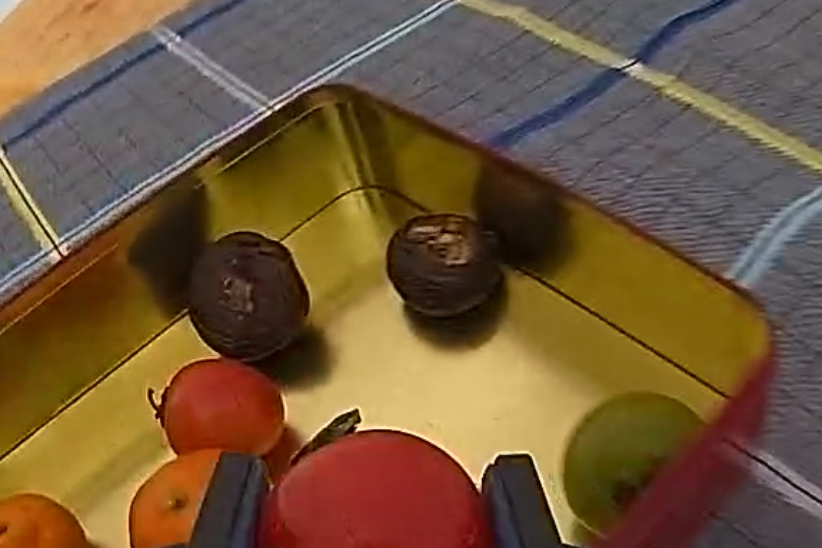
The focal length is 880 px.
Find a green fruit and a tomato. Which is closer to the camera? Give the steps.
Green fruit: at (629, 435), depth ~ 19.0 cm
Tomato: at (375, 532), depth ~ 10.2 cm
Depths: 10.2 < 19.0
Closer to the camera: tomato
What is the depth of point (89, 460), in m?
0.264
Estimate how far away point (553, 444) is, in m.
0.231
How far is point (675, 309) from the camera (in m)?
0.215
